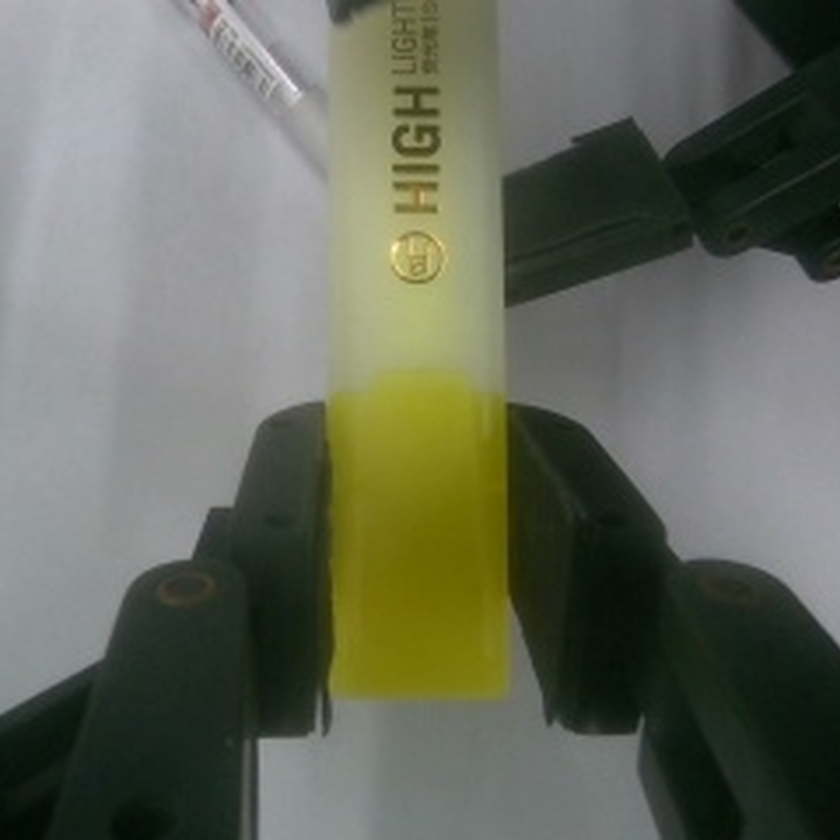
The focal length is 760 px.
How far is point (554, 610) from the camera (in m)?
0.077
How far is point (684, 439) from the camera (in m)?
0.169
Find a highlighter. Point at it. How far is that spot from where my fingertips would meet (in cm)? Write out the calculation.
Where the fingertips would meet: pixel (413, 464), depth: about 11.2 cm
Highlighter: pixel (418, 418), depth: about 8.1 cm
Forward = object depth - fingertip depth = 8.1 - 11.2 = -3.1 cm
Right of the fingertips: about -0.2 cm
Down from the fingertips: about -0.7 cm
Total distance = sqrt(forward^2 + right^2 + down^2) = sqrt((-3.1)^2 + (-0.2)^2 + (-0.7)^2) = 3.2 cm
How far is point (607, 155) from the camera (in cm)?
12.3
